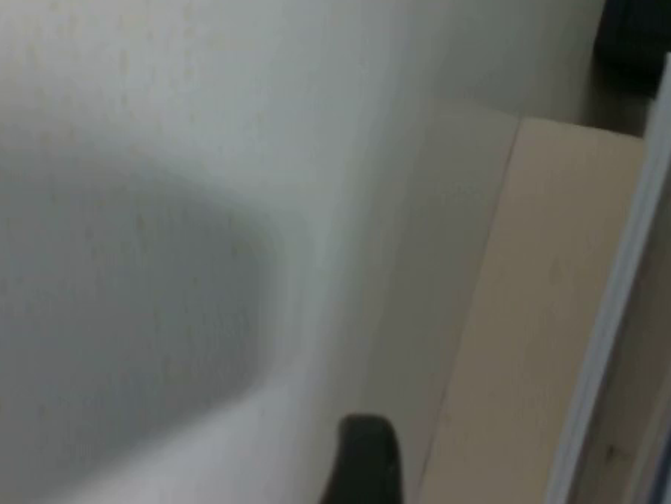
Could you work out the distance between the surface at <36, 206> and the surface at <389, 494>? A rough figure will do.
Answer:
5 centimeters
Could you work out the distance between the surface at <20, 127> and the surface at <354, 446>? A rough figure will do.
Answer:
5 centimeters
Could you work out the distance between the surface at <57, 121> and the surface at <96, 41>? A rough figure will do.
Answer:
1 centimeter
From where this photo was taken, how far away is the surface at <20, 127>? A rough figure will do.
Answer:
10 centimeters
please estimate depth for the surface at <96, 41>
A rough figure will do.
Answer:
10 centimeters
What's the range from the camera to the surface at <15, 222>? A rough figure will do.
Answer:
10 centimeters
